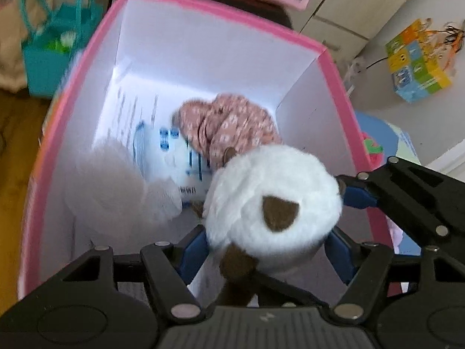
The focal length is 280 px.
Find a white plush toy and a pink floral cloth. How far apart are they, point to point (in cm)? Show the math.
White plush toy: at (273, 196), depth: about 12.6 cm
Pink floral cloth: at (224, 125), depth: about 21.1 cm
Offset in the image plane: about 5.6 cm
Depth offset = 21.1 - 12.6 = 8.5 cm
Distance = sqrt(offset in the image plane^2 + depth offset^2) = sqrt(5.6^2 + 8.5^2) = 10.2 cm
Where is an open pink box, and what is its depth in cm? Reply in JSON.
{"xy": [202, 2], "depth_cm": 20.9}
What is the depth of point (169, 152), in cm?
22.3
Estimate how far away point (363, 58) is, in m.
1.211
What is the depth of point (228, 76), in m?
0.285
